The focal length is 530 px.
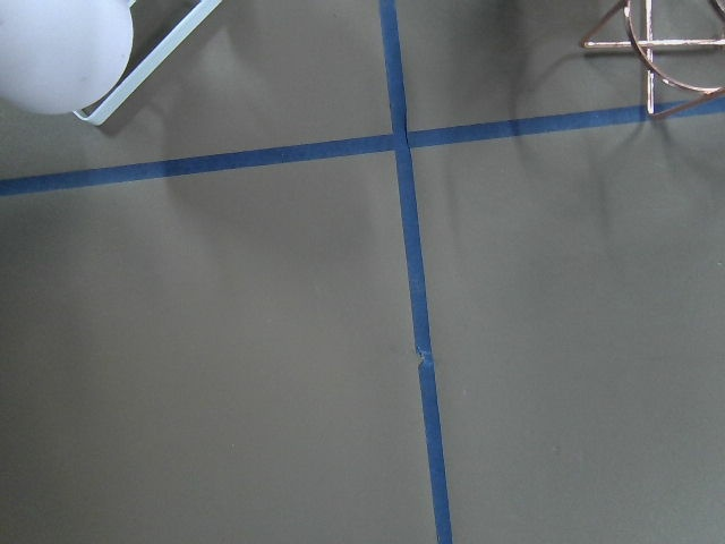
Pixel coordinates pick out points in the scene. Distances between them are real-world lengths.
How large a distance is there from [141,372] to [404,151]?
0.708 feet

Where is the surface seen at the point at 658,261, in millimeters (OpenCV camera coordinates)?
(184, -9, 327)

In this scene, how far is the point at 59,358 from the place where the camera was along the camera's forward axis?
0.333 m

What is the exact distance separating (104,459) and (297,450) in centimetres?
12.4

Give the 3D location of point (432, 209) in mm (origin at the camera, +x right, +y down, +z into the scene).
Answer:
(43, -41, 325)

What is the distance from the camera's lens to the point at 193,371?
1.093ft

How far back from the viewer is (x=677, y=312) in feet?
1.079

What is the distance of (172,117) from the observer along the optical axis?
0.322 meters

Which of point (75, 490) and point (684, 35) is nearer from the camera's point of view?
point (684, 35)

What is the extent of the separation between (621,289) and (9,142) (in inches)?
15.35

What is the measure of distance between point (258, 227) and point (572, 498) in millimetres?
264

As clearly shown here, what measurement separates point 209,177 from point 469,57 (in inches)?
6.88

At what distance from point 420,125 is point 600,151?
11.1 cm

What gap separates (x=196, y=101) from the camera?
1.054 ft

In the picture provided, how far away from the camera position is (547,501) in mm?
338

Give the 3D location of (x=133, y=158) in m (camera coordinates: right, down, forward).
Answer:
(-0.141, -0.072, 0.324)

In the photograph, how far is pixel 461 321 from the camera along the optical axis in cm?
33.0

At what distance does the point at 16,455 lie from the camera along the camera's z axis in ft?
1.106

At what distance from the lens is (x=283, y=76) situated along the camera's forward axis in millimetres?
320
